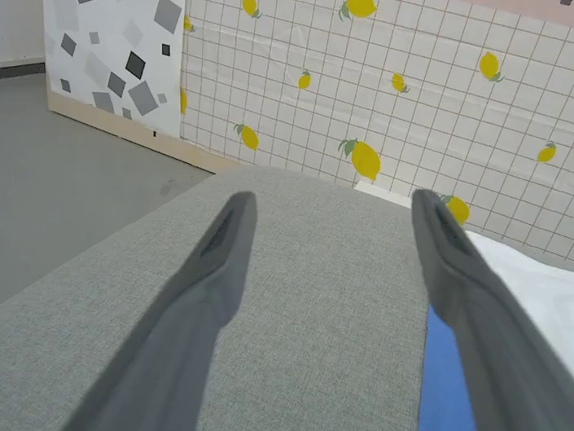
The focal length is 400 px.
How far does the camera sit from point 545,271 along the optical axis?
0.417m

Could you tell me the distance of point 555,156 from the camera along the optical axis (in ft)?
2.775

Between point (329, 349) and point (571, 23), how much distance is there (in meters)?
0.845

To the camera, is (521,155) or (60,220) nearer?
(521,155)

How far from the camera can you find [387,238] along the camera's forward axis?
44.0 cm

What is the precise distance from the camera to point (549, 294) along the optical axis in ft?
1.248

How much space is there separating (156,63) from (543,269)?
113.9cm

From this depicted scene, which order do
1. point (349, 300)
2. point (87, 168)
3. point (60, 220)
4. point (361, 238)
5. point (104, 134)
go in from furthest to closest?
point (104, 134) > point (87, 168) > point (60, 220) > point (361, 238) > point (349, 300)

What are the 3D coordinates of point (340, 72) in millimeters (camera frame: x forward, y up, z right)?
(969, 358, 134)

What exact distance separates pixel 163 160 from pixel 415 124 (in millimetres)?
816

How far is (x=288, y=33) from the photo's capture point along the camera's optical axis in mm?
978

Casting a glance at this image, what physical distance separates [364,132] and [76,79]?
1005mm

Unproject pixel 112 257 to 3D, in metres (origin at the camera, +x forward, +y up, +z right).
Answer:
(0.356, -0.034, -0.147)

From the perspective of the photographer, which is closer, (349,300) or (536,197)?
(349,300)

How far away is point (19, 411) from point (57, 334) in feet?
0.177

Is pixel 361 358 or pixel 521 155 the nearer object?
pixel 361 358

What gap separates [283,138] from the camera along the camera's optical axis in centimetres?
112.1

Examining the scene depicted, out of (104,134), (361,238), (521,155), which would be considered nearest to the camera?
(361,238)

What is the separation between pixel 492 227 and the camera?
976 mm

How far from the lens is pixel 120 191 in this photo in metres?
1.163

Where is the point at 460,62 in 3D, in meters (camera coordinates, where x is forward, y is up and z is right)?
(0.843, 0.343, 0.388)

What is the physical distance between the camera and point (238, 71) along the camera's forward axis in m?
1.087

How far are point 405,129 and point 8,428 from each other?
0.917 metres
